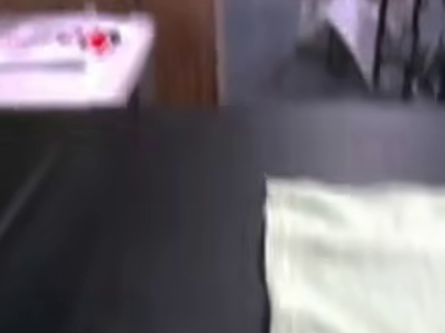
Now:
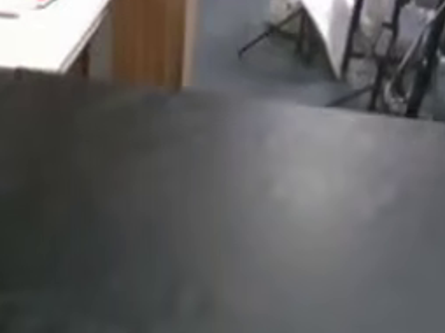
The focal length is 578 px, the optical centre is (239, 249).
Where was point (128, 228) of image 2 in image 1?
[187, 199]
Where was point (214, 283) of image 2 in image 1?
[250, 225]
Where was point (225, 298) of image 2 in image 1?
[258, 234]
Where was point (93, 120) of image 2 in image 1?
[153, 132]
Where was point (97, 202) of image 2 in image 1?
[163, 185]
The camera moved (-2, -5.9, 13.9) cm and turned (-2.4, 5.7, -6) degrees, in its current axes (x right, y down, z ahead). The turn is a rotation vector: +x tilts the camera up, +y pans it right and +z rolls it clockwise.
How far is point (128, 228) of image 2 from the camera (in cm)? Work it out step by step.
Match in image 1: (187, 199)
Lens distortion: small
Without the rotation = (187, 199) rotated by (2.4, -5.7, 6) degrees = (135, 165)
Shift in y = 165 - 228 = -63 px
Pixels from centre = 165 - 249 = -84 px
Depth = (focal length * move down - pixels from centre * move ahead) / shift = (578 * (-5.9) - (-84) * 13.9) / (-63) = (-3410.2 - (-1167.6)) / (-63) = -2242.6 / (-63) = 35.6 cm
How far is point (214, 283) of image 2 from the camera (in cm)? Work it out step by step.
Match in image 1: (250, 225)
Lens distortion: small
Without the rotation = (250, 225) rotated by (2.4, -5.7, 6) degrees = (196, 199)
Shift in y = 199 - 283 = -84 px
Pixels from centre = 199 - 249 = -50 px
Depth = (focal length * move down - pixels from centre * move ahead) / shift = (578 * (-5.9) - (-50) * 13.9) / (-84) = (-3410.2 - (-695)) / (-84) = -2715.2 / (-84) = 32.3 cm
